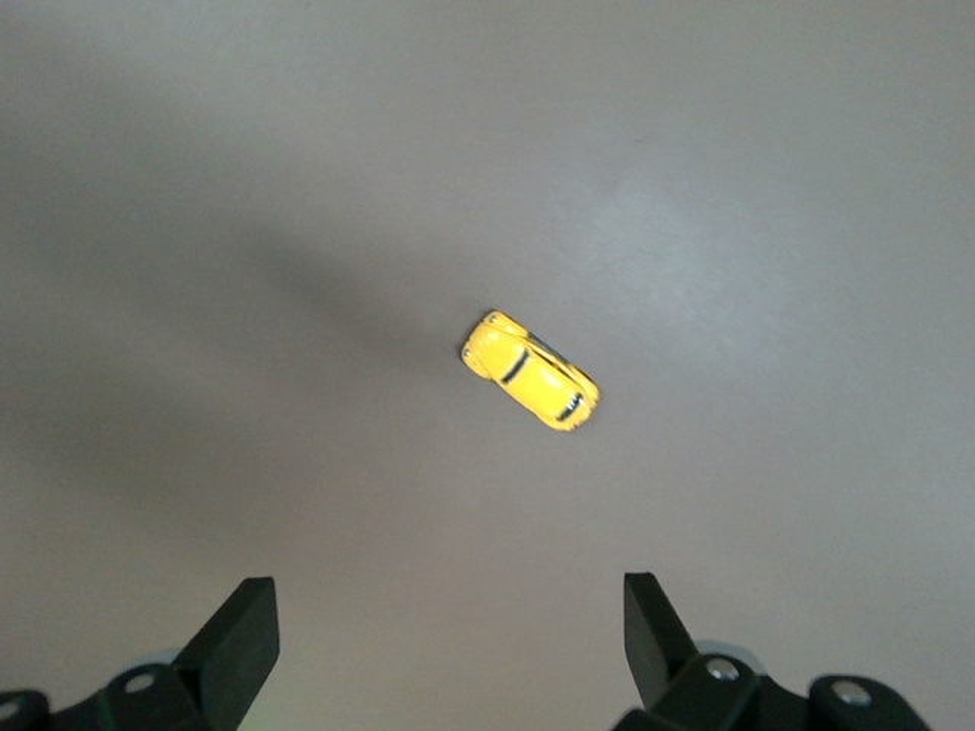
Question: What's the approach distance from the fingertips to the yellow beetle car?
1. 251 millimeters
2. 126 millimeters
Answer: 1. 251 millimeters

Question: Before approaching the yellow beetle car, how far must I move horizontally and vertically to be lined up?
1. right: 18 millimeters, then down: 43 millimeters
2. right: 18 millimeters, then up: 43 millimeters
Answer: 2. right: 18 millimeters, then up: 43 millimeters

